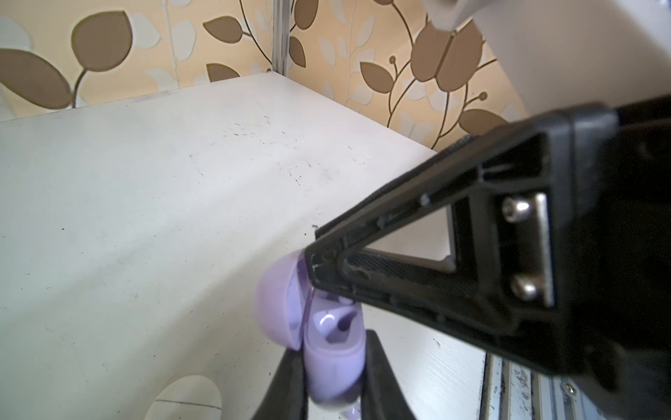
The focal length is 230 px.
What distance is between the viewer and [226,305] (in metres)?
0.238

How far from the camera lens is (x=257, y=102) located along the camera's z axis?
1.839 feet

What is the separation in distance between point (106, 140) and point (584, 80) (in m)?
0.532

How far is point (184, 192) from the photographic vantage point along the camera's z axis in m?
0.327

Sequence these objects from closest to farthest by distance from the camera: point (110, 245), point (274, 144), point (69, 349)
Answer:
point (69, 349) < point (110, 245) < point (274, 144)

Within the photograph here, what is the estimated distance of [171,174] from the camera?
0.344 metres

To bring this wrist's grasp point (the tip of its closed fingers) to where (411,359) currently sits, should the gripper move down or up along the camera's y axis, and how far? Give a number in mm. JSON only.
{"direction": "down", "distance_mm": 92}

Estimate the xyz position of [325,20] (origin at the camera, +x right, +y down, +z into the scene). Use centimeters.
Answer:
(-2.8, -48.6, 64.3)

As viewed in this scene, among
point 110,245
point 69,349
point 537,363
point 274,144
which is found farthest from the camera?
point 274,144

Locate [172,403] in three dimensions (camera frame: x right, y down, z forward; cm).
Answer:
(-11.6, 12.8, 16.6)

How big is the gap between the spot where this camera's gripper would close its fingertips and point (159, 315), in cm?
21.1

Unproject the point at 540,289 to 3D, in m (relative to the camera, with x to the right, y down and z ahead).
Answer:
(0.053, 0.019, 0.061)

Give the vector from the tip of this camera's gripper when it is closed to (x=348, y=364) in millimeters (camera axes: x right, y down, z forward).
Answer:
(5, -8, -25)

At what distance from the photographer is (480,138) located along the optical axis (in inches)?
2.64

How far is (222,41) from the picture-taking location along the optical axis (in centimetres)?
59.1

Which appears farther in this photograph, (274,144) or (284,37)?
(284,37)

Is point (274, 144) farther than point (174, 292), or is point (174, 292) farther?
point (274, 144)

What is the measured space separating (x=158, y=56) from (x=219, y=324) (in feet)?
1.819

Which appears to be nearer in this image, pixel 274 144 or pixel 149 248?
pixel 149 248

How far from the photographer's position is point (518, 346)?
66 mm

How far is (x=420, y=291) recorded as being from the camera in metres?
0.080

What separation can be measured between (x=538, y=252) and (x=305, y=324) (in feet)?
0.233

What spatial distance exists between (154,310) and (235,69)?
2.094ft

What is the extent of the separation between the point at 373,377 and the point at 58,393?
0.253 meters

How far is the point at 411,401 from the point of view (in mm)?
213

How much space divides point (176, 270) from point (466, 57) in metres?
0.647

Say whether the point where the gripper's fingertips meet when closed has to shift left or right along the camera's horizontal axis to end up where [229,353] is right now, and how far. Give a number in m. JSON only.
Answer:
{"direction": "left", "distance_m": 0.094}
